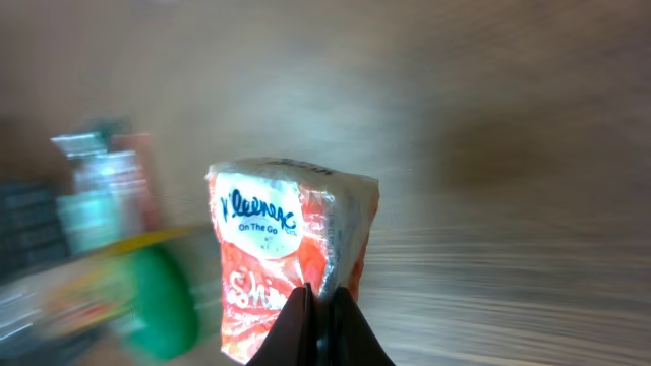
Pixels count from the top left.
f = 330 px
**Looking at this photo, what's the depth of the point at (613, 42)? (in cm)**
About 10.2 cm from the camera.

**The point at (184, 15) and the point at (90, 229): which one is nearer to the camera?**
Should be the point at (184, 15).

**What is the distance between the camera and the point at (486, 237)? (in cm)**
Maybe 13.7 cm.

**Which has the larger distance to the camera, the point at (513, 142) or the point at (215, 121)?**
I'd go with the point at (215, 121).

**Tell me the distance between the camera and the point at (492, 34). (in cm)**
It's about 12.3 cm away.

